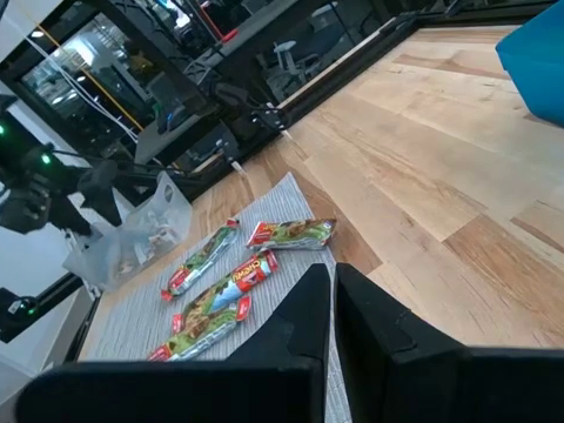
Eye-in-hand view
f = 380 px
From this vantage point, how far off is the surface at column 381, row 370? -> Its depth is about 6.1cm.
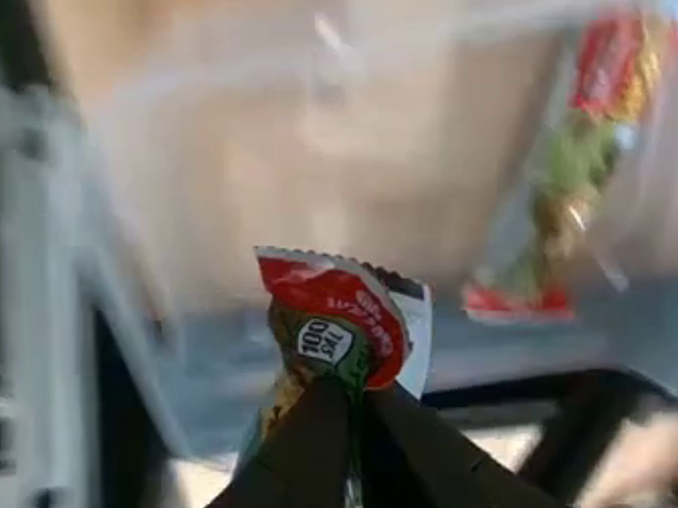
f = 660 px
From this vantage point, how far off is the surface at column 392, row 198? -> Its depth is about 25.1cm.
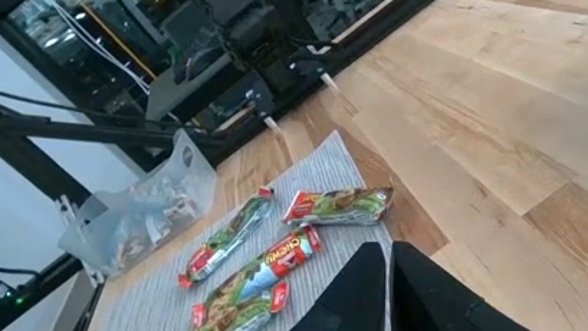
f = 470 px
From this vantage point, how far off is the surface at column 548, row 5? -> Its depth is about 46.4cm.
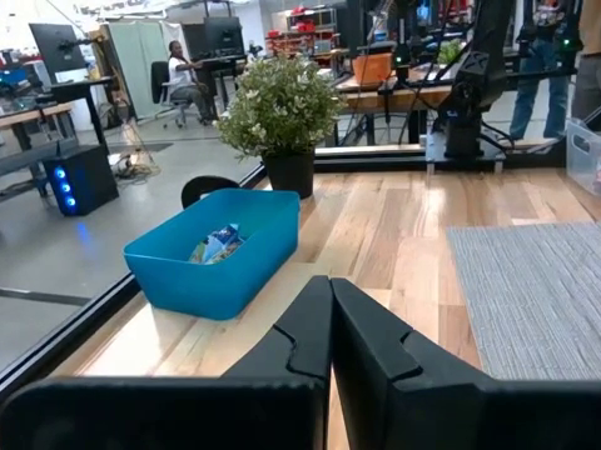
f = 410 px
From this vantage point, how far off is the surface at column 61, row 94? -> Its depth is about 334.3cm.
